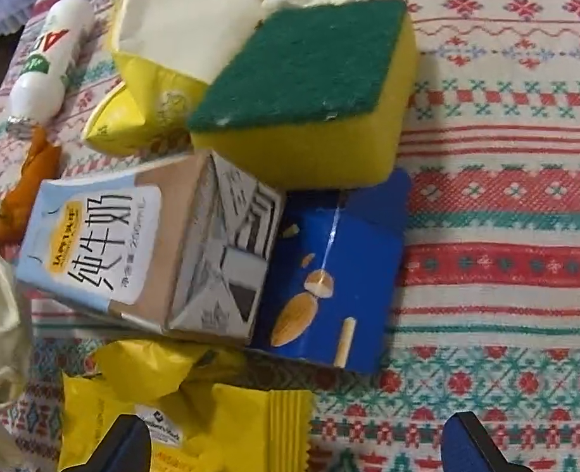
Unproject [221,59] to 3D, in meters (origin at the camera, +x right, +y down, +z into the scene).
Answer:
(-0.026, -0.069, 0.156)

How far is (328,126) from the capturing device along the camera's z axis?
10.3 cm

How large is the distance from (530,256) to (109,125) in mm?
153

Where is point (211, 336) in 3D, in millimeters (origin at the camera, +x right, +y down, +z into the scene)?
(-21, 26, 109)

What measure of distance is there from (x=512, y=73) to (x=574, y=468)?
0.431 ft

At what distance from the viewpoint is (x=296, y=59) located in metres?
0.12

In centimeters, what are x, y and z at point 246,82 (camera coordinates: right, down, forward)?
(-1.3, -4.6, 12.2)

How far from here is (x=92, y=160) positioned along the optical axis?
8.55 inches

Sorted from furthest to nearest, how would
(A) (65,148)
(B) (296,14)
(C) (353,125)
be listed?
(A) (65,148) > (B) (296,14) > (C) (353,125)

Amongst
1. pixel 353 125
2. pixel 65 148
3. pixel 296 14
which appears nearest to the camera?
pixel 353 125

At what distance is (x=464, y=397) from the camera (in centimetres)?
11.2

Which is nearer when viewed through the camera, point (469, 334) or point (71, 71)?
point (469, 334)

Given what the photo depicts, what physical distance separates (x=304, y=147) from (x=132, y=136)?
0.261 feet

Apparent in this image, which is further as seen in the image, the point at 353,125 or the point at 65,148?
the point at 65,148

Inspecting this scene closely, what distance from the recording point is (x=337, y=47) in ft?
0.39

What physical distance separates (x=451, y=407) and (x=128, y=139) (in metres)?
0.15

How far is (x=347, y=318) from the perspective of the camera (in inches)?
4.62

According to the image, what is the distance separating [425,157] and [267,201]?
0.186ft

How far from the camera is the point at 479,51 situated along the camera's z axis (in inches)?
5.53

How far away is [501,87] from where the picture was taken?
5.24 inches

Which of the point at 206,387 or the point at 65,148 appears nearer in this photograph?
the point at 206,387

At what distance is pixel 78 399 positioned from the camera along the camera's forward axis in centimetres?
14.9

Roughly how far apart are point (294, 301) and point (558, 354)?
79 millimetres
